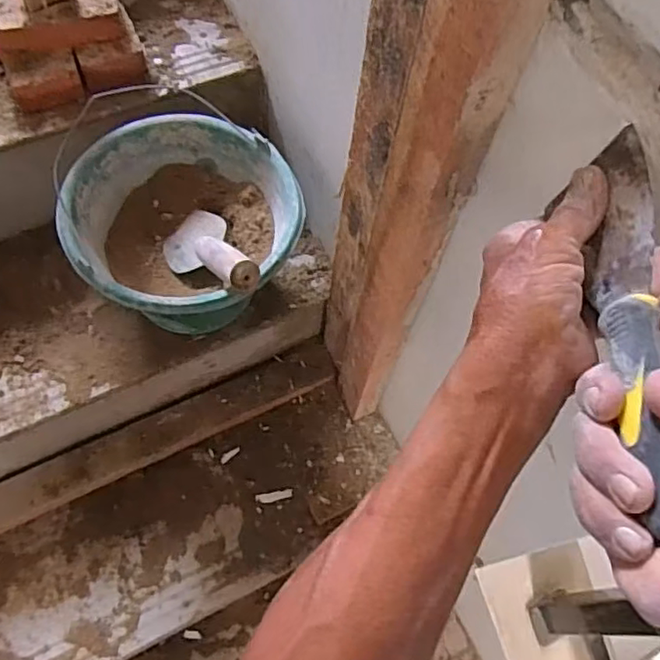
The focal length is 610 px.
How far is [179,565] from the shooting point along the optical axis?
0.838 metres

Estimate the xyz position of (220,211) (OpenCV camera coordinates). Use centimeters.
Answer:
(-14.1, -15.3, 77.1)

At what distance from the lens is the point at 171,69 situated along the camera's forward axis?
763 millimetres

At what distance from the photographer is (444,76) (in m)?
0.380

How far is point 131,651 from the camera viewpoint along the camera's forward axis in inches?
31.22

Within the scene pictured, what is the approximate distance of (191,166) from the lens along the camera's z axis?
0.775 meters

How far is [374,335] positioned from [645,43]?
441 mm

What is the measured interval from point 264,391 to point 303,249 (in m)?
0.220

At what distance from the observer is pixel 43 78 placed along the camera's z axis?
69.6 centimetres

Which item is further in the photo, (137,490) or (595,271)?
(137,490)

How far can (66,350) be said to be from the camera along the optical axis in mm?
764

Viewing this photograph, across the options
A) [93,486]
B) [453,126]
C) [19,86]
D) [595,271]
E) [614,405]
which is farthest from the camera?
[93,486]

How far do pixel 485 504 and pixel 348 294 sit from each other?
0.442m

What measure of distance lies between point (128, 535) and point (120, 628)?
0.368 ft

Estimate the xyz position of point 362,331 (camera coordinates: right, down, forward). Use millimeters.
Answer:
(38, 1, 730)

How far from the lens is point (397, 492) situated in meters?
0.293

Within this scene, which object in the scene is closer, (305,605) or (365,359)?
(305,605)

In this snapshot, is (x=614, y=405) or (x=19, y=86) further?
(x=19, y=86)

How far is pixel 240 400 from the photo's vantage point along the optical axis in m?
0.894

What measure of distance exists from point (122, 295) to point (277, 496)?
401 millimetres

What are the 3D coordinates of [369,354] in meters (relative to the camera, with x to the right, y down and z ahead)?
(0.046, 0.029, 0.734)

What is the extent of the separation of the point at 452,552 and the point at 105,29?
2.296 feet

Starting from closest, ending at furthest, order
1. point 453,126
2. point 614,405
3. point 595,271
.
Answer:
point 614,405, point 595,271, point 453,126
